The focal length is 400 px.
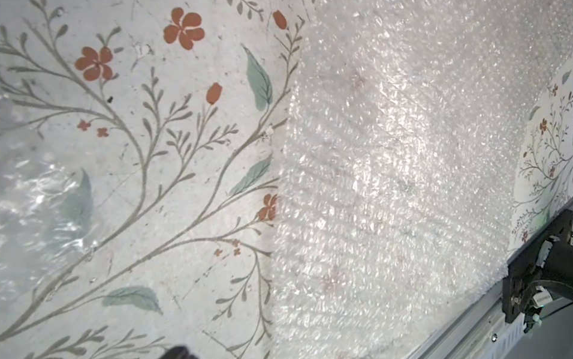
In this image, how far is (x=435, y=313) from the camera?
0.36 m

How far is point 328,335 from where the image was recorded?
11.19 inches

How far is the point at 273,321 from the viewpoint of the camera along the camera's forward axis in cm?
25.4

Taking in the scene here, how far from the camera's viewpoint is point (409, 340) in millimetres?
345

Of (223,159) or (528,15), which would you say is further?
(528,15)

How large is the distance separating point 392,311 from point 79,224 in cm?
22.6

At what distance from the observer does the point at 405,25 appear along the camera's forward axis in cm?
25.7

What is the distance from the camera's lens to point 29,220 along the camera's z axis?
0.18 m

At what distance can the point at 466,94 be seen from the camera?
1.036 feet

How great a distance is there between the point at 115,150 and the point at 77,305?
0.06m

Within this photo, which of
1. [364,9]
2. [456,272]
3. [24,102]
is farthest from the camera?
[456,272]

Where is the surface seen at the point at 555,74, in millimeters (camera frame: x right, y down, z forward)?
(314, -114, 408)

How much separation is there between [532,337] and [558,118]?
299mm

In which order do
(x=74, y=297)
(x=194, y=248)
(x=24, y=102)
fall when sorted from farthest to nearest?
(x=194, y=248), (x=74, y=297), (x=24, y=102)

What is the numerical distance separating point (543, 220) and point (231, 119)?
17.97 inches

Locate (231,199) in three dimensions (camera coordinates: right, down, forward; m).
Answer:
(-0.025, 0.008, 0.219)

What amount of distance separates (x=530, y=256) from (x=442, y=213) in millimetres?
214

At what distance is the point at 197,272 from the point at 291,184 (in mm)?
62

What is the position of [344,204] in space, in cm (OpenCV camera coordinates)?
(4.0, 1.5, 26.5)

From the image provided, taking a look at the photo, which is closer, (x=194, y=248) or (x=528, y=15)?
(x=194, y=248)

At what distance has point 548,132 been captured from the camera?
430mm

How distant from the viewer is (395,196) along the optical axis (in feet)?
0.96

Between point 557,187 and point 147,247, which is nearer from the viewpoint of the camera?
point 147,247
